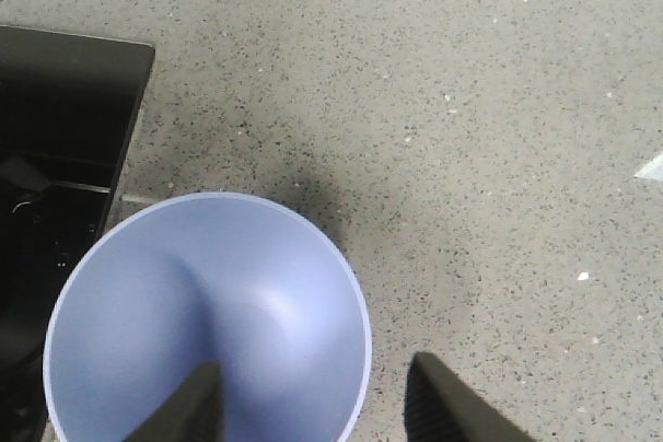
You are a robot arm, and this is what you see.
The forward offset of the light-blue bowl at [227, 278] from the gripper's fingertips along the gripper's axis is 18.7 cm.
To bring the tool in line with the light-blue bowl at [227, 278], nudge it left.
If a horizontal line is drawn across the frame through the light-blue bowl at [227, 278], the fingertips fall below it.
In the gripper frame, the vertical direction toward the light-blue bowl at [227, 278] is down.
